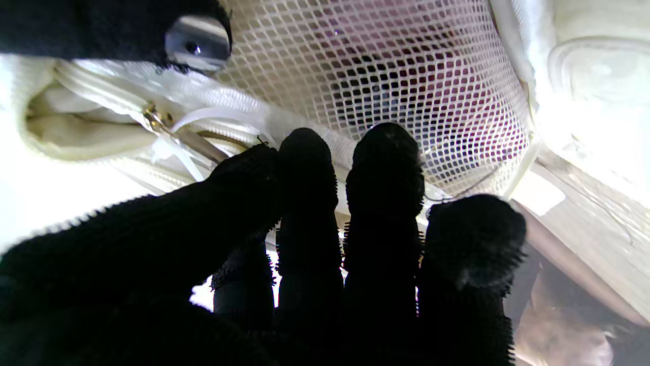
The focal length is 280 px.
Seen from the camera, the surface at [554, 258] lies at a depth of 43.7 centimeters.
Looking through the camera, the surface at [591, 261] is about 39.3 centimeters away.
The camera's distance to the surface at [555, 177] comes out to 23.5 centimeters.
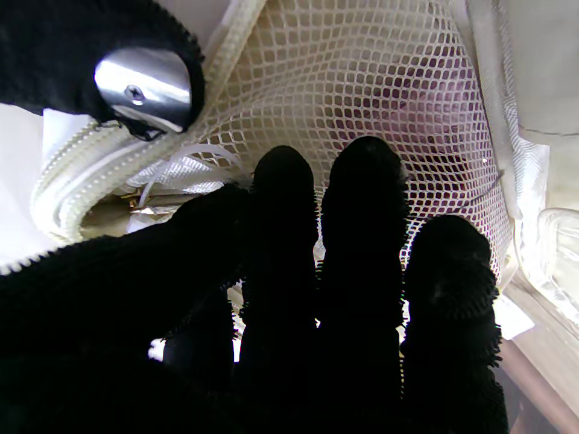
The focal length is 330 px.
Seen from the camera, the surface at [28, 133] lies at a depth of 46.6 centimeters.
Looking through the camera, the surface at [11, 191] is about 45.8 centimeters away.
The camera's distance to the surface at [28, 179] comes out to 45.8 centimeters.
